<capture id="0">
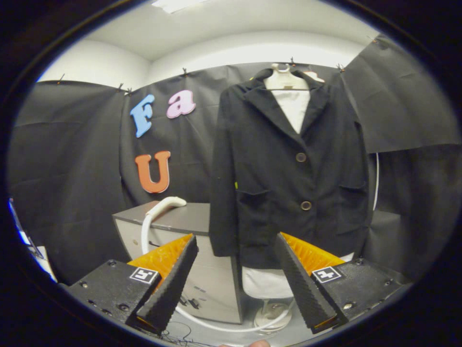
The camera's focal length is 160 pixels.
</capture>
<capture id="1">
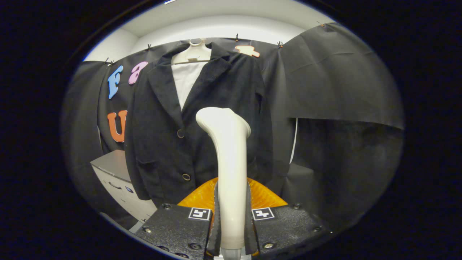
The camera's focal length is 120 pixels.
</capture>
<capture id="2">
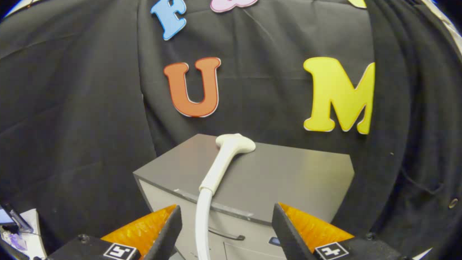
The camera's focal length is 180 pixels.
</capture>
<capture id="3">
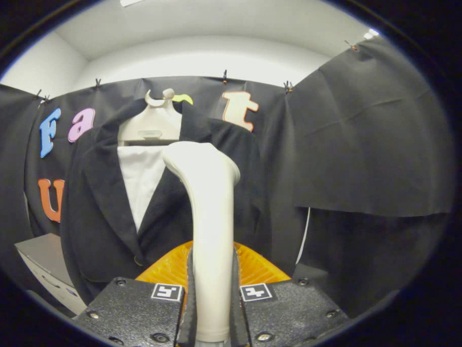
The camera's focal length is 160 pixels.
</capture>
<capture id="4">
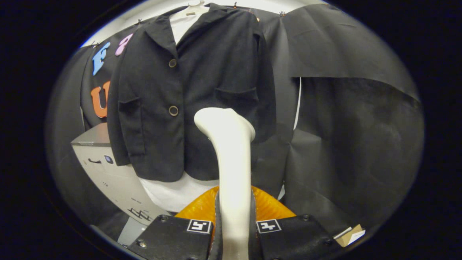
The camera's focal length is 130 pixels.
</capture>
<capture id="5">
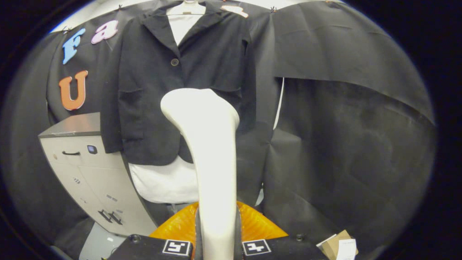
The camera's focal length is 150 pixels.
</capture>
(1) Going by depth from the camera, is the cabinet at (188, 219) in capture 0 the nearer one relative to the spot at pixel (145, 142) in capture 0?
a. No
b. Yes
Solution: b. Yes
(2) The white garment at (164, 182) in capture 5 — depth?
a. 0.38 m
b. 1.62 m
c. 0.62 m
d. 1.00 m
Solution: a. 0.38 m
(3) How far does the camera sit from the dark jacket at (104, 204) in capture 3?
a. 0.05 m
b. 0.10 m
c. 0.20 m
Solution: c. 0.20 m
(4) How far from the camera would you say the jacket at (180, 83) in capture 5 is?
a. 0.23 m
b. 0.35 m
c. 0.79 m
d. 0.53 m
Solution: b. 0.35 m
